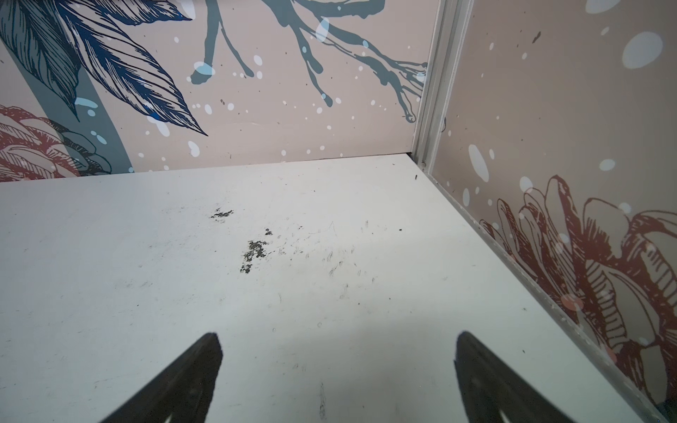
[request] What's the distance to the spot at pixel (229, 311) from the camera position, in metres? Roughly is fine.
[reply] Looks like 0.22 meters.
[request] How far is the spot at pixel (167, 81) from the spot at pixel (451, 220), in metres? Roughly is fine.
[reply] My estimate is 0.48 meters.
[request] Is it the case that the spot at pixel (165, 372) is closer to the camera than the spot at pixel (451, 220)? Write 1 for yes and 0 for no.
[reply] 1
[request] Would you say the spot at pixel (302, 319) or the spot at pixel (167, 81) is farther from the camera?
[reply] I'd go with the spot at pixel (167, 81).
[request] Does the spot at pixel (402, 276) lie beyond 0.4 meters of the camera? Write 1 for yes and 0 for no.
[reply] 0
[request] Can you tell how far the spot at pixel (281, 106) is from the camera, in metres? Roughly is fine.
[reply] Its depth is about 0.44 meters.
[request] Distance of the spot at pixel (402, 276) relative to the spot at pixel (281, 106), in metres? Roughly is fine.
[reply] Close to 0.35 meters.
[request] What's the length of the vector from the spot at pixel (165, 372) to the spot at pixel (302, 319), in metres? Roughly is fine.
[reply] Around 0.16 meters, point to point.
